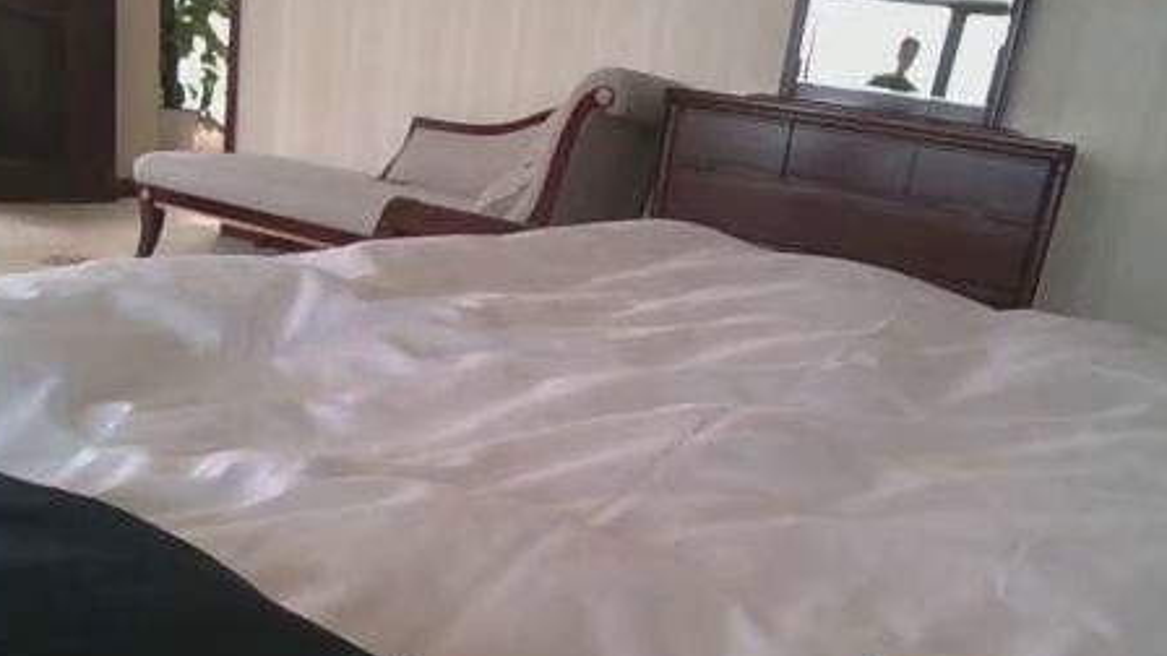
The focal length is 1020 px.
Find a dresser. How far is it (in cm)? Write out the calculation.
Position in the image: (946, 204)
Opposite edges: (664, 149), (1049, 229)
Size in the image = √((1049 - 664)² + (229 - 149)²) = 393 px
Physical size ≈ 110.9 cm
Depth = focal length × physical size / size in the image = 1020 × 110.9 / 393 = 287.8 cm
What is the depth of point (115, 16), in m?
4.595
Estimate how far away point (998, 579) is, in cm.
47.4
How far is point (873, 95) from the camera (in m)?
3.218
